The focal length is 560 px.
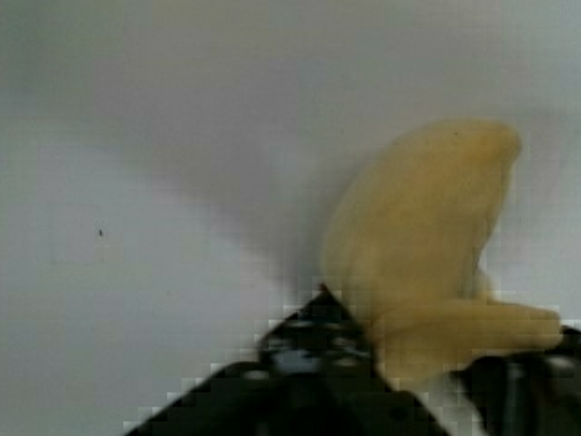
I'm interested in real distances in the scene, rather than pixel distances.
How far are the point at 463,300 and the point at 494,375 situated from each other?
1.9 cm

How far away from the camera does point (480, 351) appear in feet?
0.45

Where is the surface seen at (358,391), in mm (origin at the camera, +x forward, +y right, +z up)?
(99, 12, -30)

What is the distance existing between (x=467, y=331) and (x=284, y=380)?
4.9cm

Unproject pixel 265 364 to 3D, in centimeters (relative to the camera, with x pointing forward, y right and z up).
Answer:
(11.5, -0.5, -3.0)

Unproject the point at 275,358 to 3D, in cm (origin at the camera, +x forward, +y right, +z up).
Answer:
(11.9, -0.3, -3.0)

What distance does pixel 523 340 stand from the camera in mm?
129

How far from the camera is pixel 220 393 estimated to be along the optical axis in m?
0.10

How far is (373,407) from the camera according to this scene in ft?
0.29

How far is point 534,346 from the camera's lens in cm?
12.8

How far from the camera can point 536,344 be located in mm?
128

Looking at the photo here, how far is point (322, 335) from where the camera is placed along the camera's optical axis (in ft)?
0.43

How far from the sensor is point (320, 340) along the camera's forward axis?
5.01 inches

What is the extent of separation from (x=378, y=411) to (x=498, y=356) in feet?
0.19

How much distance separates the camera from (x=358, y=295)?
5.77 inches

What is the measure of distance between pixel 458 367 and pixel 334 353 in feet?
0.13
